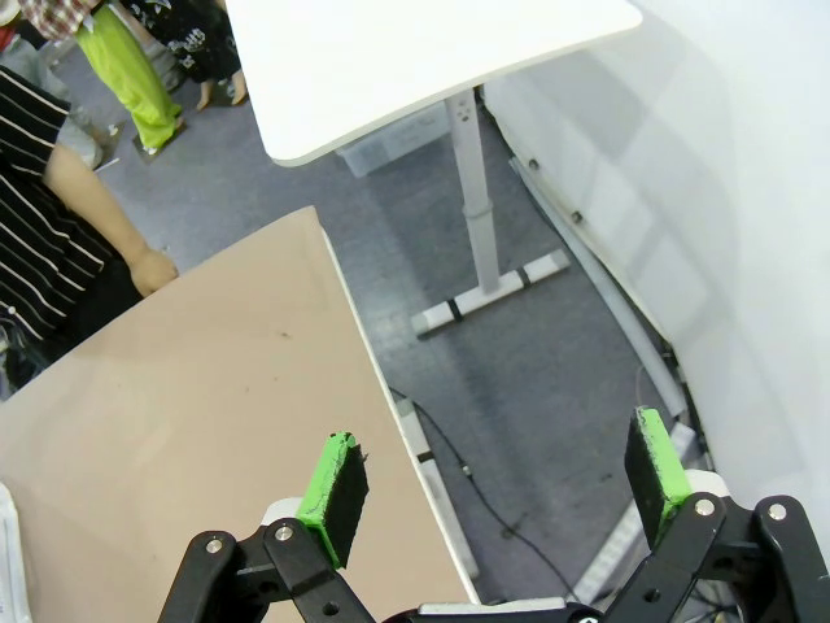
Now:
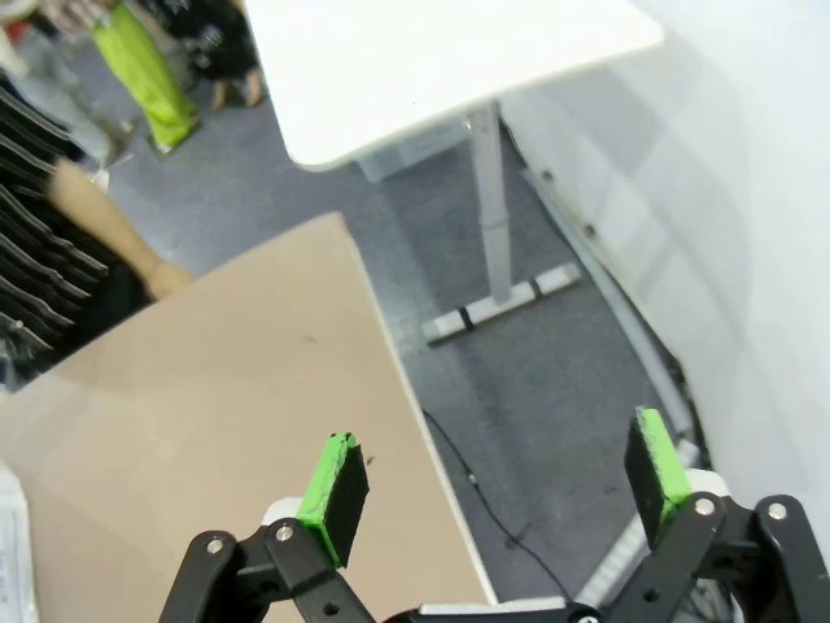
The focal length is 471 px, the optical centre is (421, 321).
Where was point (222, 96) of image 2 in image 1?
[207, 96]
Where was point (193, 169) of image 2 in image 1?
[180, 170]
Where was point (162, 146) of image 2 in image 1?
[148, 148]
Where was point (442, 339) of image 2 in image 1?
[432, 331]
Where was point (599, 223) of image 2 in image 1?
[587, 210]
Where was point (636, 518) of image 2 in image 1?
[633, 506]
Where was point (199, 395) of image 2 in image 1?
[180, 395]
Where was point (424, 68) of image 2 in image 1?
[399, 58]
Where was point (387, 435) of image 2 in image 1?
[366, 429]
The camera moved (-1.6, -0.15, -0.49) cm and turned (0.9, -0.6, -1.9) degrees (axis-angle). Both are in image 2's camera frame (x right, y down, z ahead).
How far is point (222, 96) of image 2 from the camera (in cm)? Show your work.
In image 1: (207, 96)
Lens distortion: too large to triangulate
Estimated depth: about 202.7 cm
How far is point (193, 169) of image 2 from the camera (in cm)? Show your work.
In image 1: (180, 170)
Lens distortion: too large to triangulate
Estimated depth: about 182.7 cm
